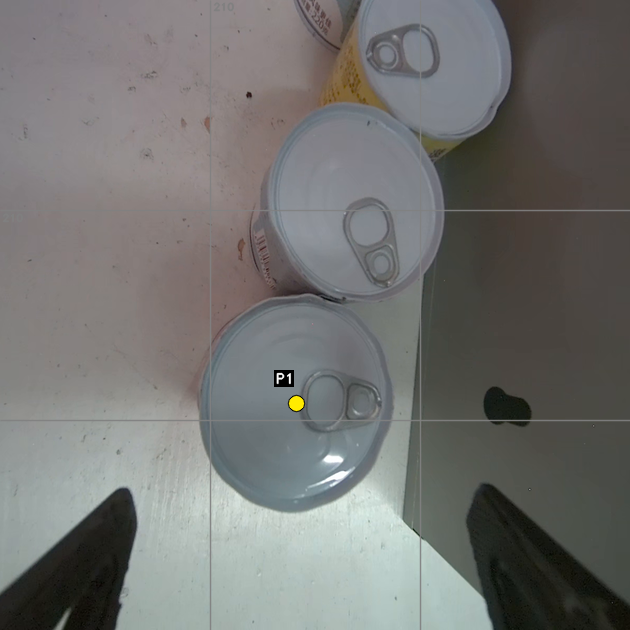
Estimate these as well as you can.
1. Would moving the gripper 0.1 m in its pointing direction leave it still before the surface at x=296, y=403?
Nope
